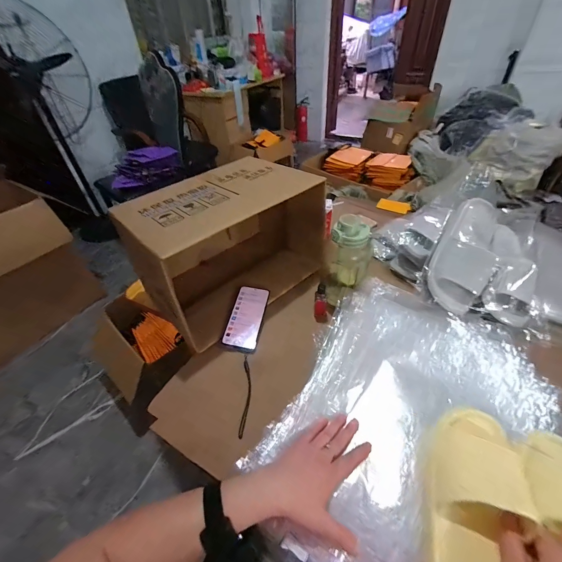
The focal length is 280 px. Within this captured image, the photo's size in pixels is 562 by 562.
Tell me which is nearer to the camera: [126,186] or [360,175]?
[126,186]

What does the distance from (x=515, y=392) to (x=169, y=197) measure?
2.499 ft

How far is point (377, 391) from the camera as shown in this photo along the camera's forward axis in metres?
0.504

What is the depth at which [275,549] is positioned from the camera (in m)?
0.377

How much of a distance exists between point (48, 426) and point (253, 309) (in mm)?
1172

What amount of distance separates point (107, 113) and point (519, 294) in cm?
251.3

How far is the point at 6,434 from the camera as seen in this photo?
116.2 cm

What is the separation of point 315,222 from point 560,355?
1.981ft

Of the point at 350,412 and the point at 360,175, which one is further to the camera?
the point at 360,175

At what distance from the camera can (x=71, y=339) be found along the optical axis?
127.8 cm

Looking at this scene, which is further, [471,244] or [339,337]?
[471,244]

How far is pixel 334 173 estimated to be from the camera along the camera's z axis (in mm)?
2372

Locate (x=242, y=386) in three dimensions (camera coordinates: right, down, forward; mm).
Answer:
(-74, 205, 551)

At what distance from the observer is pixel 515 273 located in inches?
23.90

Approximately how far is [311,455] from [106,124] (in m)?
2.410

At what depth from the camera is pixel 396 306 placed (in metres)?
0.612

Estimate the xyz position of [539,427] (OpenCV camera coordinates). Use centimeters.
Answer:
(40.3, 22.8, 44.2)

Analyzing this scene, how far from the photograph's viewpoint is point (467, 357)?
1.751 ft

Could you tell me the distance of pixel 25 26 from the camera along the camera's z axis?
1533 millimetres

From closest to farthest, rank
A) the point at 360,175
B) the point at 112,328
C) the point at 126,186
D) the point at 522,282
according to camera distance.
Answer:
1. the point at 522,282
2. the point at 112,328
3. the point at 126,186
4. the point at 360,175

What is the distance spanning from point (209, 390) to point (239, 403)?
0.209ft

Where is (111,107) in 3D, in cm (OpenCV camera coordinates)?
(-118.5, -121.5, 198.9)

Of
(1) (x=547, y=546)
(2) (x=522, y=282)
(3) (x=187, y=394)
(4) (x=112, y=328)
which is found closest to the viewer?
(1) (x=547, y=546)
